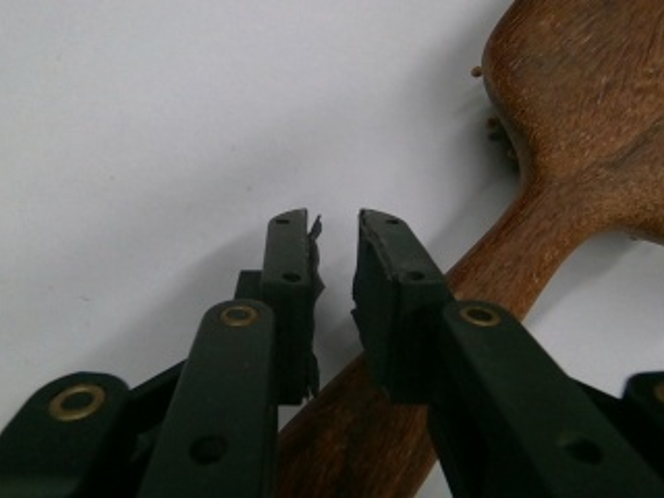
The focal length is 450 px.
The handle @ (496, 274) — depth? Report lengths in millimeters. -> 96
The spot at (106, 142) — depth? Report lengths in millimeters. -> 126
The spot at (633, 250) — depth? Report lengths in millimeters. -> 143
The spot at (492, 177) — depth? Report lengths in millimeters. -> 142
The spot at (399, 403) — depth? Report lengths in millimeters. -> 81
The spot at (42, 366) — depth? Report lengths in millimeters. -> 107
